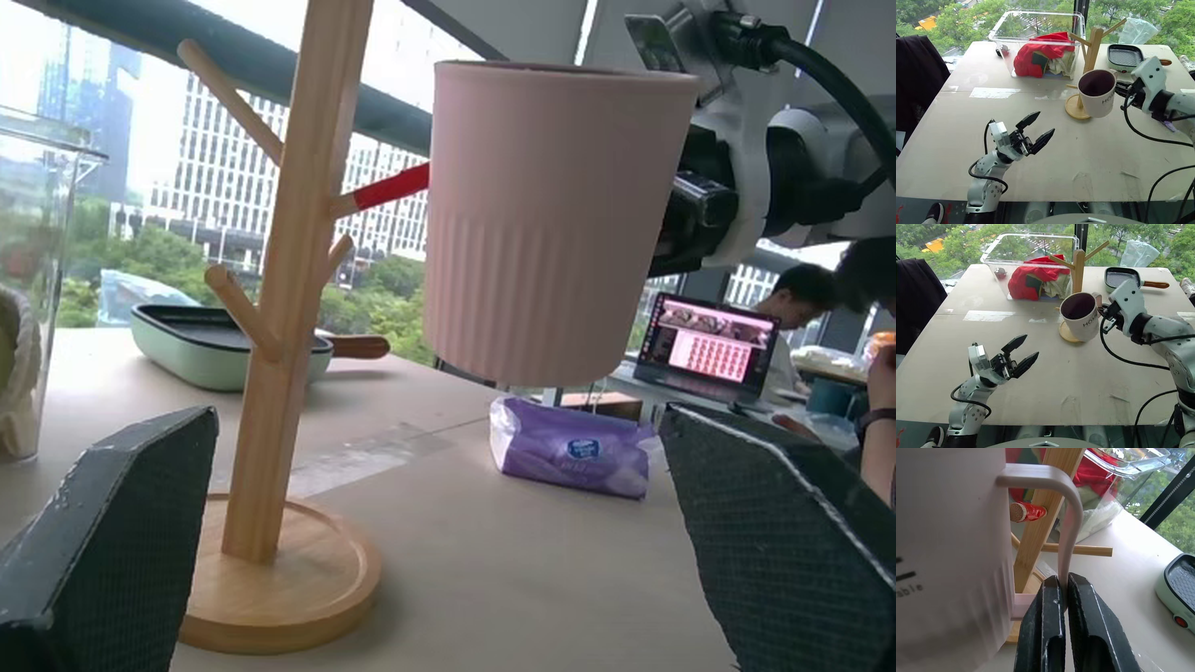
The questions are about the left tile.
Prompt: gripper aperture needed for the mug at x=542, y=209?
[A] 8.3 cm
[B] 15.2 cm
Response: A

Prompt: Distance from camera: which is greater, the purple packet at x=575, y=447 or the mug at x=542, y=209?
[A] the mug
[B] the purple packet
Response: B

